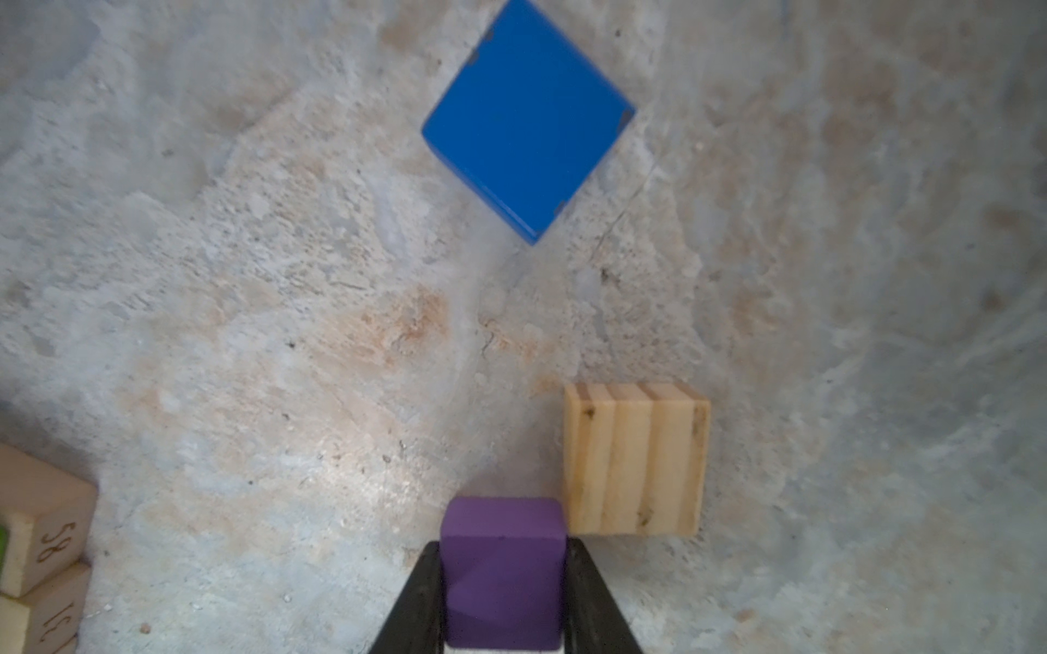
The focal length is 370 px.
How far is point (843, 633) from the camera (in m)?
0.10
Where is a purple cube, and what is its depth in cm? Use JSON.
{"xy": [503, 537], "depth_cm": 8.4}
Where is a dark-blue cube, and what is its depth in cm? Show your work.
Position in the image: (525, 123)
Endpoints: (461, 69), (591, 170)
Size in pixels = √((591 - 461)² + (170 - 69)²) = 165 px
Physical size ≈ 3.0 cm
Distance from the camera = focal length · physical size / size in pixels = 370 · 3.0 / 165 = 6.7 cm
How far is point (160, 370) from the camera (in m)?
0.10
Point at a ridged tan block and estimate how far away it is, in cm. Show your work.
Position in the image: (634, 428)
Endpoints: (564, 459), (705, 459)
Size in pixels = 705 - 564 = 141 px
Physical size ≈ 3.1 cm
Distance from the camera = focal length · physical size / size in pixels = 370 · 3.1 / 141 = 8.1 cm
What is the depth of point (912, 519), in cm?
9.6
